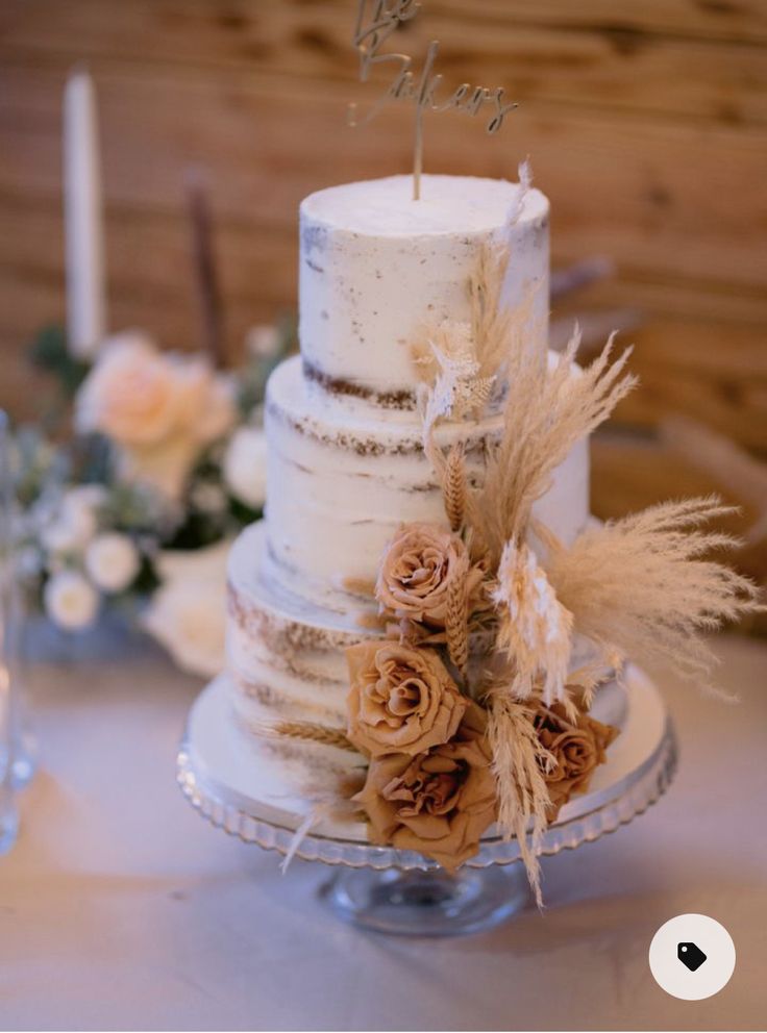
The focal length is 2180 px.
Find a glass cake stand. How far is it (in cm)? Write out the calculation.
Position in the image: (406, 872)
Edges: (211, 822), (665, 788)
Apparent size = √((665 − 211)² + (822 − 788)²) = 455 px
True size ≈ 27.2 cm
Depth = focal length × true size ÷ apparent size = 2180 × 27.2 ÷ 455 = 130.3 cm
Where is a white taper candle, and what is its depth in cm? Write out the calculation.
Position in the image: (82, 217)
Edges: (78, 69), (87, 356)
Apparent size = √((87 − 78)² + (356 − 69)²) = 287 px
True size ≈ 22.0 cm
Depth = focal length × true size ÷ apparent size = 2180 × 22.0 ÷ 287 = 167.1 cm
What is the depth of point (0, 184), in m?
1.950
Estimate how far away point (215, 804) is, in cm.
127.2
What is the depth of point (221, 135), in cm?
184.2
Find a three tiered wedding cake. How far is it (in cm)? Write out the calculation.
Position in the image: (445, 547)
Edges: (440, 177), (445, 864)
Apparent size = √((445 − 440)² + (864 − 177)²) = 687 px
True size ≈ 37.9 cm
Depth = focal length × true size ÷ apparent size = 2180 × 37.9 ÷ 687 = 120.3 cm
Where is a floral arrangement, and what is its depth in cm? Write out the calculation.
Position in the image: (142, 486)
Edges: (117, 608), (170, 352)
Apparent size = √((170 − 117)² + (608 − 352)²) = 261 px
True size ≈ 19.4 cm
Depth = focal length × true size ÷ apparent size = 2180 × 19.4 ÷ 261 = 162.0 cm
